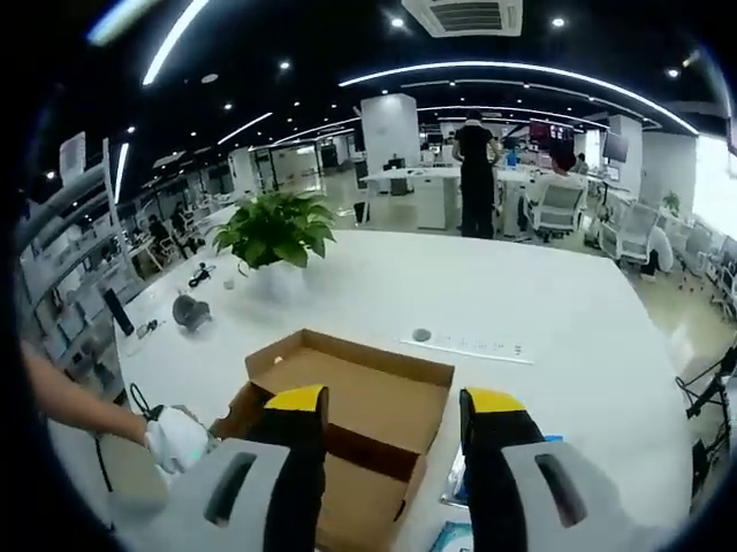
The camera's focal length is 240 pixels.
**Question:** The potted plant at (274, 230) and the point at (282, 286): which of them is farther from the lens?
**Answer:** the point at (282, 286)

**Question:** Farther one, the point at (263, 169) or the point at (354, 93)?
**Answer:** the point at (263, 169)

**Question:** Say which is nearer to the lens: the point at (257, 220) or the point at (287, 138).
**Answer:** the point at (257, 220)

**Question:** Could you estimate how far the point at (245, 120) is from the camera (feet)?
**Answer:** 11.9 ft

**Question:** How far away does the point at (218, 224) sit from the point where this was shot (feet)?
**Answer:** 3.4 ft

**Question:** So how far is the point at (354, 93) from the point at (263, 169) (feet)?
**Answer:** 9.8 ft

